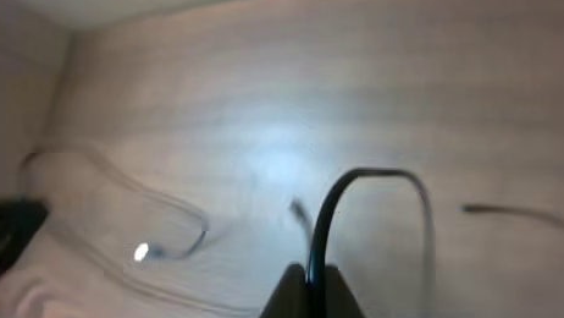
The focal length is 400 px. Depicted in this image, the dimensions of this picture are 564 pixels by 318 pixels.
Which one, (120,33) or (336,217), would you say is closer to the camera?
(336,217)

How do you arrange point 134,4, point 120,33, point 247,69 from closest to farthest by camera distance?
point 247,69 → point 134,4 → point 120,33

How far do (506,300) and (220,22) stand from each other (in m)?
0.62

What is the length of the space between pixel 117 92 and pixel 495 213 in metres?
0.75

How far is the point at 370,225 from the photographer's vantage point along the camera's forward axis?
0.49 m

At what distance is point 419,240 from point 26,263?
832 mm

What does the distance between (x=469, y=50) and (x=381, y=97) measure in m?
0.12

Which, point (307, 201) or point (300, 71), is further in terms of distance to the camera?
point (300, 71)

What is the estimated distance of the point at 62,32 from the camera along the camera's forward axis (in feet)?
3.25

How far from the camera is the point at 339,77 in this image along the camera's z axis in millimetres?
559

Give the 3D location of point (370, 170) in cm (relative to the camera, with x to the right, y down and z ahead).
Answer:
(11.5, 1.5, 50.2)

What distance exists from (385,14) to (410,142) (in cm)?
19.4

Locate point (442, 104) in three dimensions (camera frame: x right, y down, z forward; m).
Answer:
(0.198, -0.067, 0.468)

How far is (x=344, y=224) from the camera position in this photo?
0.51 meters

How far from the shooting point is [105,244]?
75.9 cm

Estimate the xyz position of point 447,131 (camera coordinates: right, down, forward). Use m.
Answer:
(0.199, -0.033, 0.459)

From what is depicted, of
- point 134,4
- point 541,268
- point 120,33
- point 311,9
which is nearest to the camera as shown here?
point 541,268

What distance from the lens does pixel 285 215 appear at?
55.8cm

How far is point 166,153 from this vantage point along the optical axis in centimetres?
72.4

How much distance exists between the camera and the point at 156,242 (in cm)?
68.5

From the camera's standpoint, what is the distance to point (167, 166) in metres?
0.71

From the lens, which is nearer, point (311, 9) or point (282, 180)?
point (282, 180)

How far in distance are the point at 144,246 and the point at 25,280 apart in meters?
0.36
